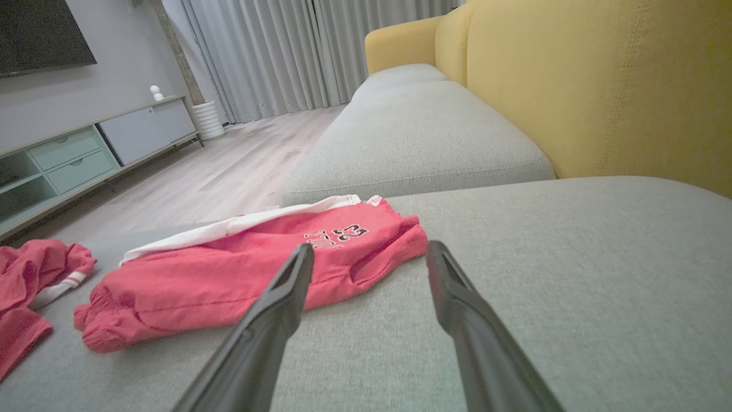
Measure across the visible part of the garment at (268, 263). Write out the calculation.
Real size ≈ 29.3 cm
Edges: (90, 302), (423, 230)
Size in the image = √((423 - 90)² + (302 - 230)²) = 341 px
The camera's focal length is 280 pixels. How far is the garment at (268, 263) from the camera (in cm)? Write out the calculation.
Depth = focal length × real size / size in the image = 280 × 29.3 / 341 = 24.1 cm
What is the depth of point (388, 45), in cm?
234.1
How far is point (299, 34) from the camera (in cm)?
306.0
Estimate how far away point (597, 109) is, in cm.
43.4
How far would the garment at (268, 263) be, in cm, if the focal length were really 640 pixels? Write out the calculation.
Depth = focal length × real size / size in the image = 640 × 29.3 / 341 = 55.0 cm
